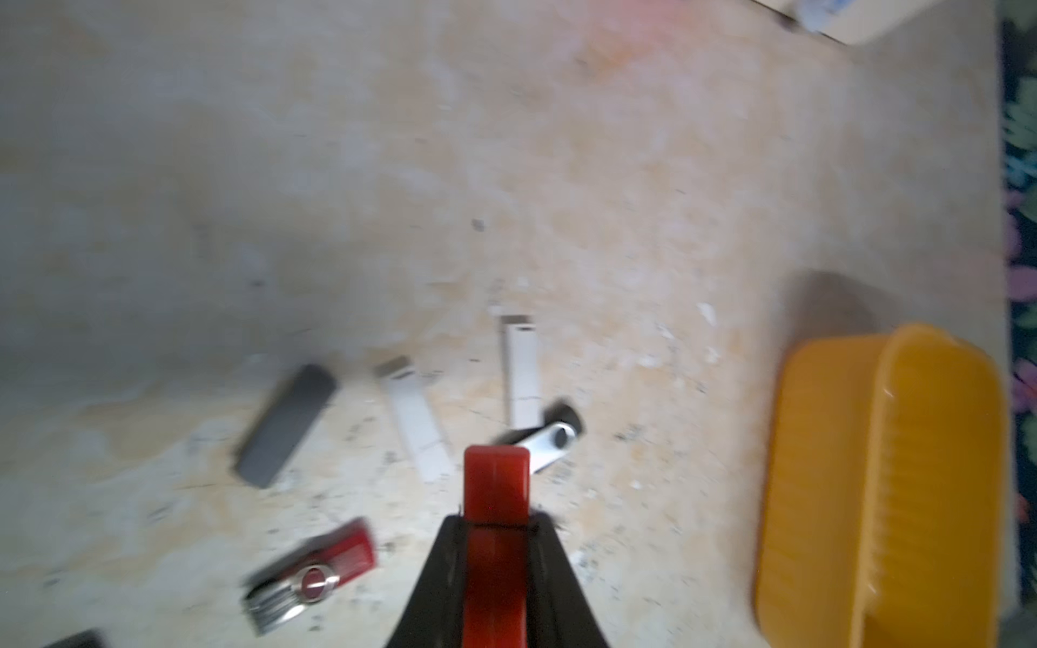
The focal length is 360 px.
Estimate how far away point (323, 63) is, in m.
0.18
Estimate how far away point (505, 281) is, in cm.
20.8
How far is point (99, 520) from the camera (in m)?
0.15
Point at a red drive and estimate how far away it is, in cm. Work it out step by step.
Pixel: (278, 599)
Endpoints: (300, 559), (325, 598)
Apparent span = sqrt((325 - 300)^2 + (598 - 559)^2) = 46 px
Real span: about 2.0 cm
Depth = focal length * real span / apparent span = 360 * 2.0 / 46 = 15.7 cm
